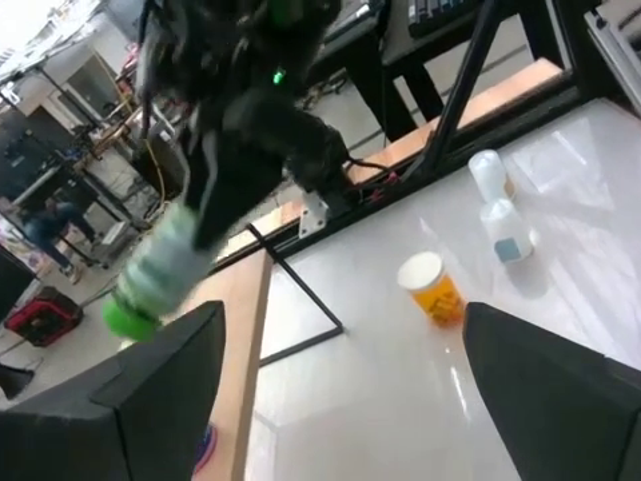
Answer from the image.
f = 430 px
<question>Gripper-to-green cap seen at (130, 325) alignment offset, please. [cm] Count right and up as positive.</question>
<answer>-13.6, -10.3</answer>
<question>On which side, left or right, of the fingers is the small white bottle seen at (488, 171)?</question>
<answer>right</answer>
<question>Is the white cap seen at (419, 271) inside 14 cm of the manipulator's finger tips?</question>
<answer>Nope.</answer>
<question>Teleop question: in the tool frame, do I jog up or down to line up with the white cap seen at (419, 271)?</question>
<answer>down</answer>
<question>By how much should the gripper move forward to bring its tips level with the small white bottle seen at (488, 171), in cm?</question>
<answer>37.7</answer>
